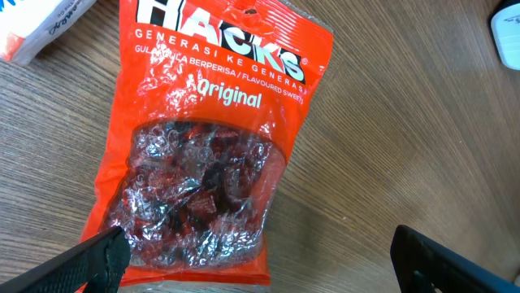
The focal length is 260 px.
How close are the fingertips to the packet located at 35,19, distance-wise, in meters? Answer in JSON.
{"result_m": 0.105}

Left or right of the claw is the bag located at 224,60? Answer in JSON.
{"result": "left"}

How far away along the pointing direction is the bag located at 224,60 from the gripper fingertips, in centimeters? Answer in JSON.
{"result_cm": 4.8}

